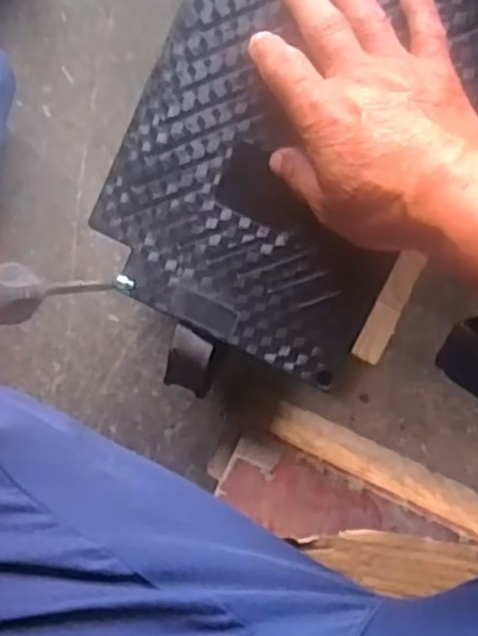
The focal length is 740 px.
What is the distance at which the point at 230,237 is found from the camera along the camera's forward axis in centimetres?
44.0

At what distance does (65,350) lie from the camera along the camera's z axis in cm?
62.6

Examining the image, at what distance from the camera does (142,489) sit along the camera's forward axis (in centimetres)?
41.3

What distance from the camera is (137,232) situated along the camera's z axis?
448 millimetres

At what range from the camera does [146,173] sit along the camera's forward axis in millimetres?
442

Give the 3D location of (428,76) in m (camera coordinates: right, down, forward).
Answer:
(0.095, -0.121, 0.370)

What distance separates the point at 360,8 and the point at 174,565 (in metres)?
0.306

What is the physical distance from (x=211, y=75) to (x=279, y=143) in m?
0.058

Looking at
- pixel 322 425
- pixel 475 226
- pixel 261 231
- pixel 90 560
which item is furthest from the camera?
pixel 322 425

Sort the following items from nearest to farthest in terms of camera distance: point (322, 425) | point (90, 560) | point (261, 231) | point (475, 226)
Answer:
point (475, 226) → point (90, 560) → point (261, 231) → point (322, 425)

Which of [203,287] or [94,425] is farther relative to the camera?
[94,425]

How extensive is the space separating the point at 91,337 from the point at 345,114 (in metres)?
0.336

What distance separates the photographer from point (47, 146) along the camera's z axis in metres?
0.604

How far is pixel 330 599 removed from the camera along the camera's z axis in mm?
402

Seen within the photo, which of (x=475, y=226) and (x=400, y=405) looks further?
(x=400, y=405)

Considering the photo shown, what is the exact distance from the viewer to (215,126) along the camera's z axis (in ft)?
1.427

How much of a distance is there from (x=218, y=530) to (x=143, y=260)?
0.164m

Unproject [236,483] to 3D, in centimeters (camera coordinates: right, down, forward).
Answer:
(-0.2, 11.2, 50.7)

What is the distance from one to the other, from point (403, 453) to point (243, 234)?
252 millimetres

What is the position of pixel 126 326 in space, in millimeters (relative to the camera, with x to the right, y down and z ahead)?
(-94, 6, 614)

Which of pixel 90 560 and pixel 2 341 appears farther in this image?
pixel 2 341

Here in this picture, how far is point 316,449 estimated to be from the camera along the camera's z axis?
51.8 cm

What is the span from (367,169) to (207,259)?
12.8cm
